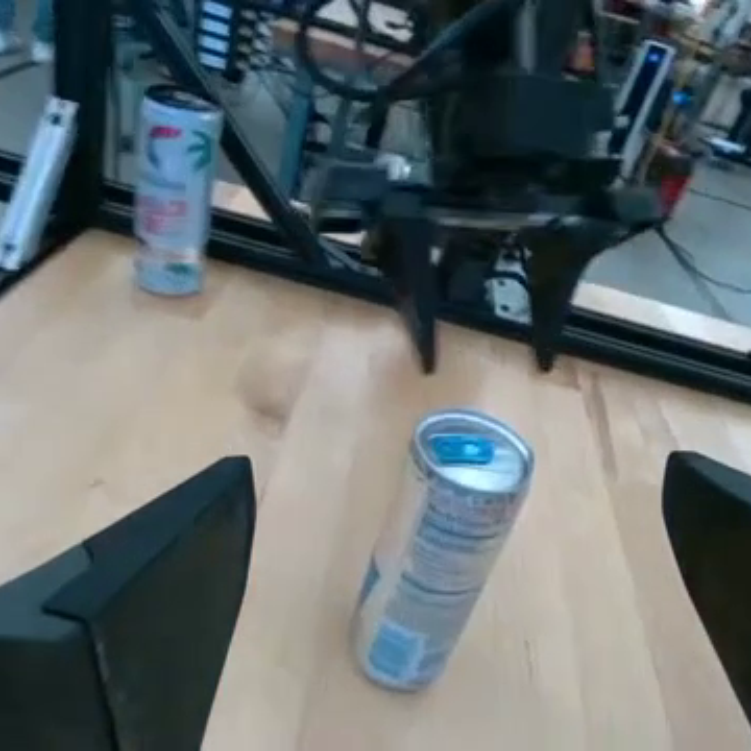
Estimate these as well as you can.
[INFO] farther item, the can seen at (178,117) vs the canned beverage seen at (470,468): The can.
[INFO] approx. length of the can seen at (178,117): 15.5cm.
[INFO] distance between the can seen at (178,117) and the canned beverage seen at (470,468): 35.1cm.
